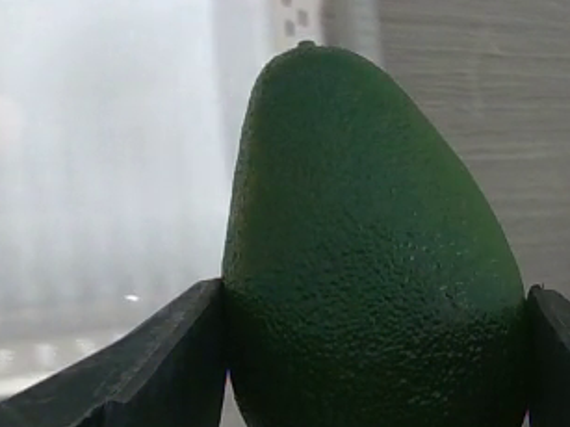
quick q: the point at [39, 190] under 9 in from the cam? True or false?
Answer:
false
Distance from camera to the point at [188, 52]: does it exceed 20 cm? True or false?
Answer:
true
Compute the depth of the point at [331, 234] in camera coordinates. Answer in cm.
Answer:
The point at [331, 234] sits about 12.0 cm away.
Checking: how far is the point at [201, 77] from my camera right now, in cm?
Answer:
35.9 cm or so.
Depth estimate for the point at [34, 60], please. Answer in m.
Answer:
I'd say 0.336 m.
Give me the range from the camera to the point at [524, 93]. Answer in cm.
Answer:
That's 41.8 cm.
